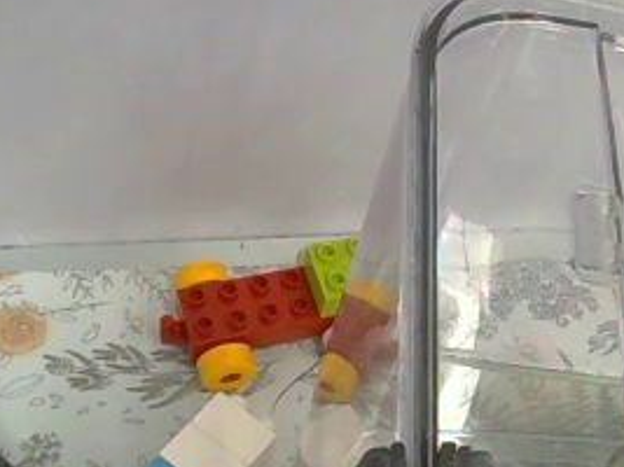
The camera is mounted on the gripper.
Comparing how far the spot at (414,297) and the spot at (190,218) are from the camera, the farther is the spot at (190,218).
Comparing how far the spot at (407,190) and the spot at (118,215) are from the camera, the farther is the spot at (118,215).
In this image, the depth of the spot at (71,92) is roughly 44.7cm.
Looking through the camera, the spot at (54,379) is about 49.5cm away.
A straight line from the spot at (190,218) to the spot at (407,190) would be 37.6cm long.
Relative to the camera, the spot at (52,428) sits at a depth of 48.1cm.
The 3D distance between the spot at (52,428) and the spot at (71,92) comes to 15.5cm.
